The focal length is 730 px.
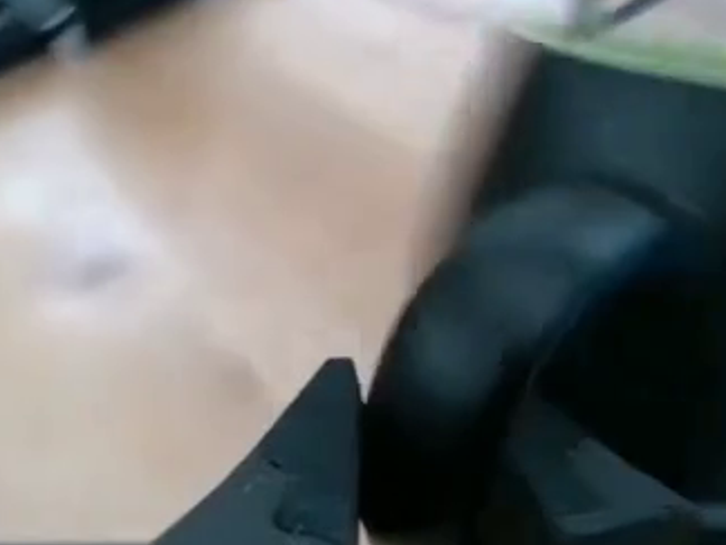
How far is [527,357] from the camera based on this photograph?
3.22 inches

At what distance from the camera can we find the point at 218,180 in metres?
0.37

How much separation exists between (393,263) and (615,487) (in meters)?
0.25

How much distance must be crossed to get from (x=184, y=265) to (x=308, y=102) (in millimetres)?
132

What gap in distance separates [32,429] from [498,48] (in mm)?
323

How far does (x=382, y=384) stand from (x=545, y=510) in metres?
0.03

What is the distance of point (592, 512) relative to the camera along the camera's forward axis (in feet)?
0.21

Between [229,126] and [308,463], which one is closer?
[308,463]

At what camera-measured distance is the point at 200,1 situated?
496 mm

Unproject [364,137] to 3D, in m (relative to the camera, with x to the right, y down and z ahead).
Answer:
(0.000, -0.071, 0.384)

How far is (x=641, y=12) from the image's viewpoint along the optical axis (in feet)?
1.47

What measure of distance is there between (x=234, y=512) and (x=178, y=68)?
0.42 meters

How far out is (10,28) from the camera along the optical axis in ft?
1.44

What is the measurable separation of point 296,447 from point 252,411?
8.02 inches

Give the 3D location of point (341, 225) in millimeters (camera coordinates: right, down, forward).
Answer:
(-10, -22, 339)

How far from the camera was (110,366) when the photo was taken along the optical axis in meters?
0.29

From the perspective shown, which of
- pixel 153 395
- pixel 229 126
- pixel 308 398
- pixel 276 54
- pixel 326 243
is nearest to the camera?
pixel 308 398

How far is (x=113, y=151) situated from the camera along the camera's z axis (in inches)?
15.33

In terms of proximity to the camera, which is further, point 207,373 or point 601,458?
point 207,373

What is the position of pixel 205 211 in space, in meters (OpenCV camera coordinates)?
(-0.077, -0.029, 0.351)

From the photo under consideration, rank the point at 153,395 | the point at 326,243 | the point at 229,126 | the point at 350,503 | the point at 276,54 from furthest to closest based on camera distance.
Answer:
the point at 276,54
the point at 229,126
the point at 326,243
the point at 153,395
the point at 350,503

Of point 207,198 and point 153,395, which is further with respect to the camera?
point 207,198

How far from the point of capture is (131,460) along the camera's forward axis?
0.854 ft
